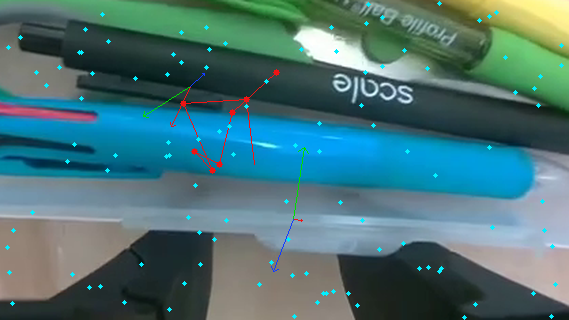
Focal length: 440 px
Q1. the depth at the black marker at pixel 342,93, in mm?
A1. roughly 80 mm

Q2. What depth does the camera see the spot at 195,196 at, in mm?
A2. roughly 96 mm

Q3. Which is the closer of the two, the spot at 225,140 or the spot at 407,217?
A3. the spot at 225,140

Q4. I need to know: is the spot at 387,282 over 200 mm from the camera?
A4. nope

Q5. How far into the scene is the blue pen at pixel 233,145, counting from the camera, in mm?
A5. roughly 74 mm

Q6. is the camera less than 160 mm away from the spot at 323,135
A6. yep

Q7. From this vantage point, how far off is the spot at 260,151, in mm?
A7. roughly 75 mm

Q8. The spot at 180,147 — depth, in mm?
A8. roughly 72 mm

